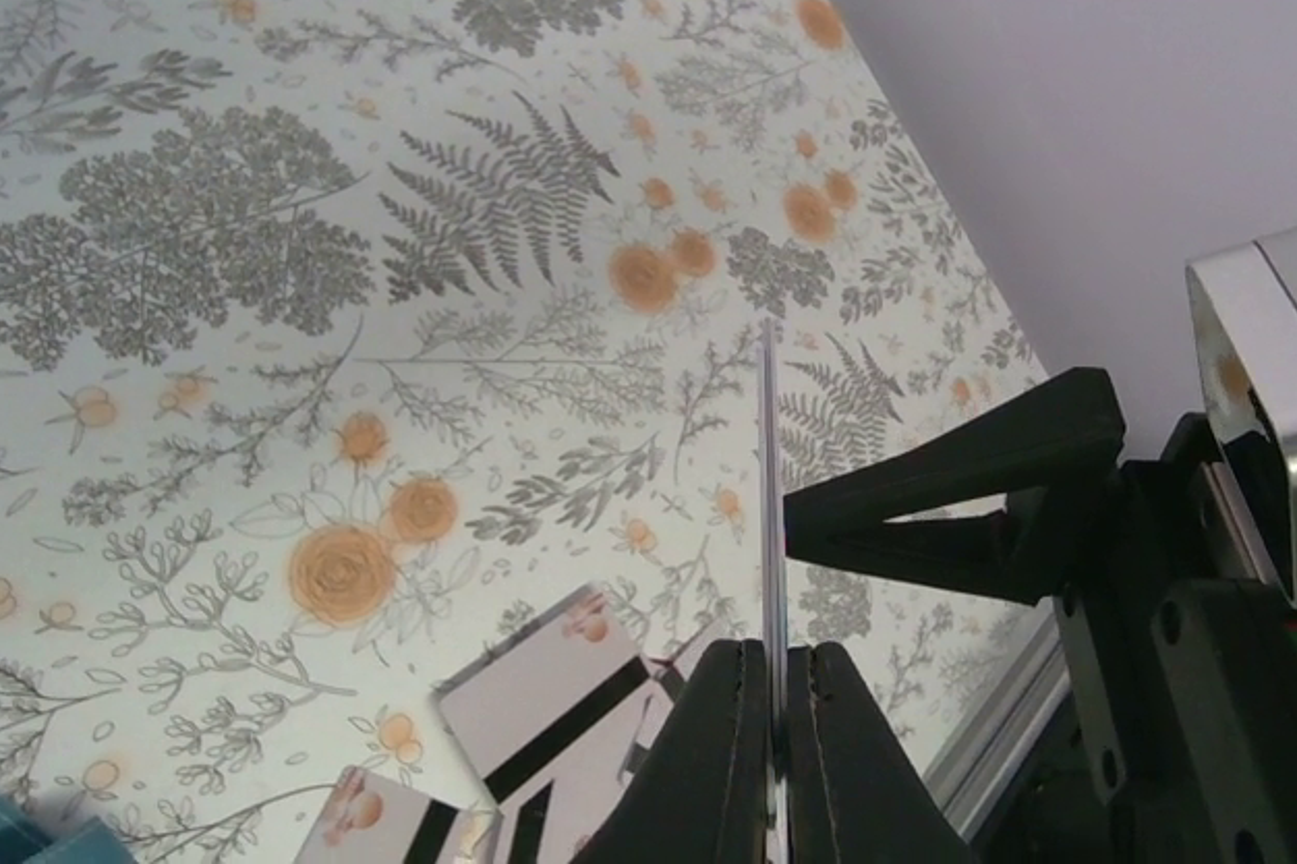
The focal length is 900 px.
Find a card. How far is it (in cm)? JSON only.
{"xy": [388, 823], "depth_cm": 33.7}
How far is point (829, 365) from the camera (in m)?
0.558
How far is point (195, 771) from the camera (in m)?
0.307
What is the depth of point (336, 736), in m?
0.336
